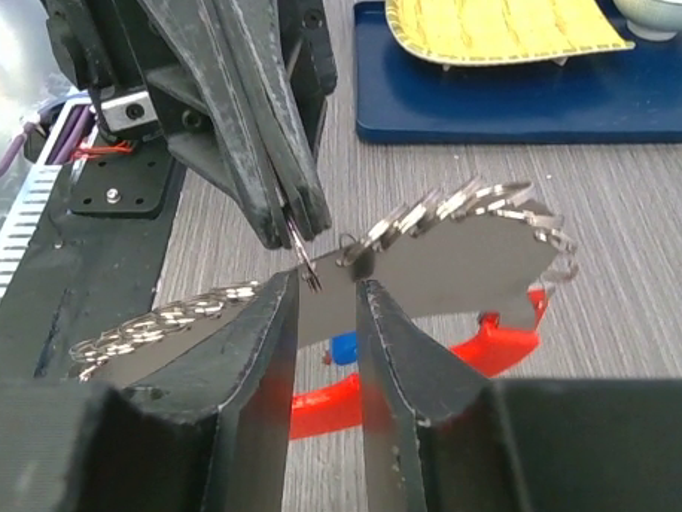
distance from the surface at column 471, row 112 to the surface at column 608, row 128: 110 mm.
distance camera to the surface at column 471, row 112: 491 mm.
the surface at column 512, row 335 vs the surface at column 608, row 128 nearer camera: The surface at column 512, row 335.
